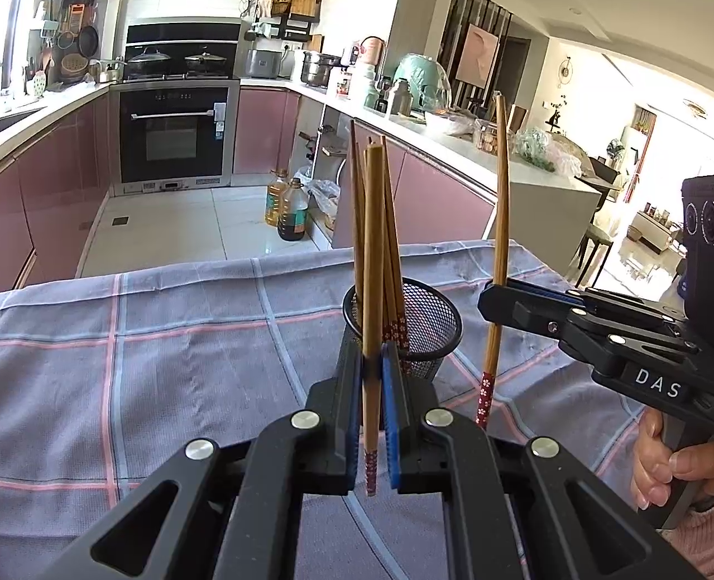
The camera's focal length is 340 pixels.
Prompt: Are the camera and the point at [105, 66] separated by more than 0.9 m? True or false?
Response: true

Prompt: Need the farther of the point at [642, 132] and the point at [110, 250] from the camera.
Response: the point at [642, 132]

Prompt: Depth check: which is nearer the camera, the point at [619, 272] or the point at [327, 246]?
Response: the point at [327, 246]

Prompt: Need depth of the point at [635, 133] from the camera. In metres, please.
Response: 4.09 m

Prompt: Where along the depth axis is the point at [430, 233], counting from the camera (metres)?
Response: 1.00 m

